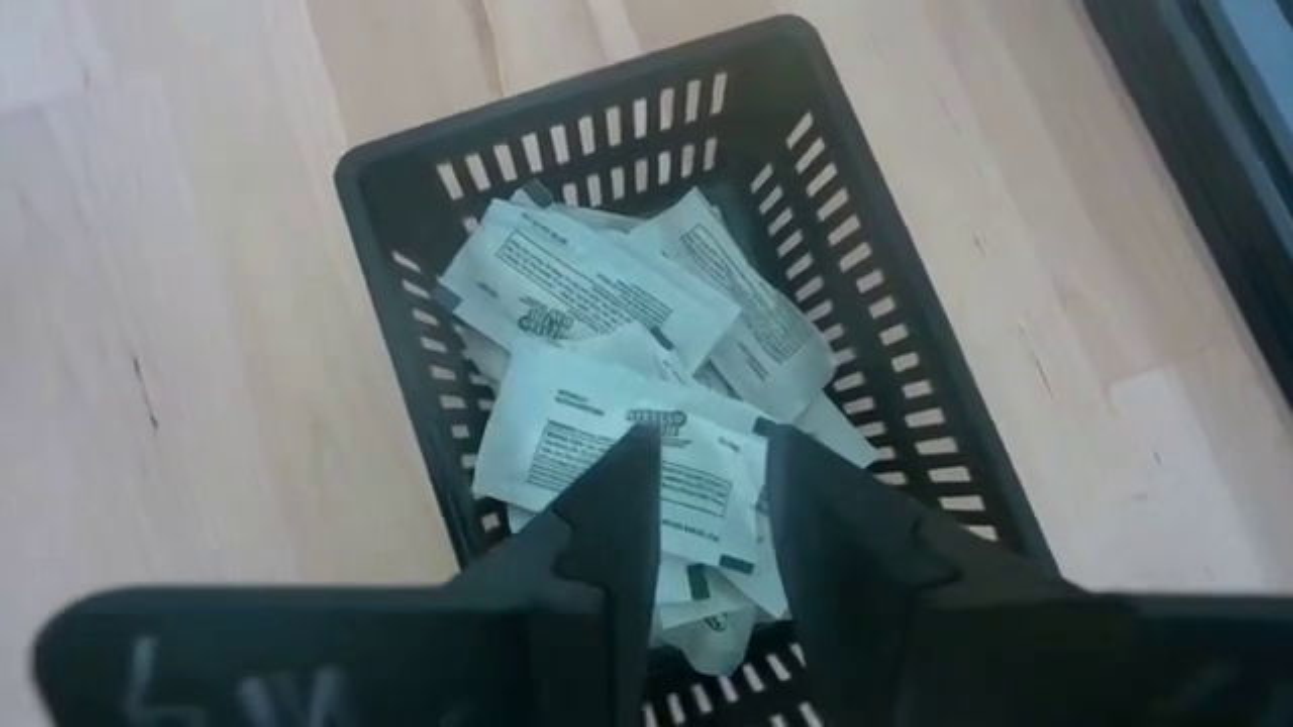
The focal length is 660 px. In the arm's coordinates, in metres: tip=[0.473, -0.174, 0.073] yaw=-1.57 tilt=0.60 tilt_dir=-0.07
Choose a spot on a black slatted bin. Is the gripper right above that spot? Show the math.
Black slatted bin: pixel (720, 114)
Where the gripper would land: (685, 486)
Gap right in the image ≈ 0.010 m
Gap up in the image ≈ 0.096 m
Image right, in the arm's axes = (cos(yaw), sin(yaw)) = (cos(-1.57), sin(-1.57)) = (0.001, -1.000)
Image up, in the arm's axes = (-sin(yaw), cos(yaw)) = (1.000, 0.001)
Move = gap right * image right + gap up * image up = 0.010 * (0.001, -1.000) + 0.096 * (1.000, 0.001) = (0.096, -0.010) m
New position = tip + move = (0.473, -0.174) + (0.096, -0.010) = (0.569, -0.184) m
Length of the move = sqrt(0.096^2 + (-0.010)^2) = 0.097 m
Lined up (within 0.02 m)? 0.097 >= 0.02, so no
